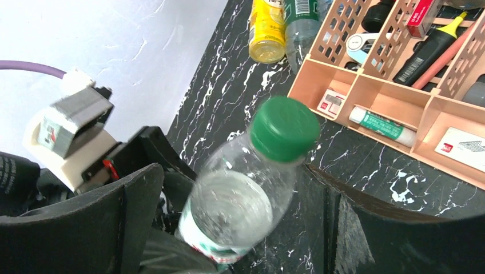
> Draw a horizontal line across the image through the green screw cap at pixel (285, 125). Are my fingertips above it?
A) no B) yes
A) no
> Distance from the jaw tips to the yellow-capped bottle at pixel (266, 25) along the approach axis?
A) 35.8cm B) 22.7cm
A) 35.8cm
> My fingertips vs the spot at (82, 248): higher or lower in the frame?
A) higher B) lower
A) higher
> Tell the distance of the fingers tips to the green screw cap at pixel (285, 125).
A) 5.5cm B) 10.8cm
A) 5.5cm
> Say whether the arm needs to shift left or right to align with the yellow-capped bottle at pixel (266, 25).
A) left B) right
B) right
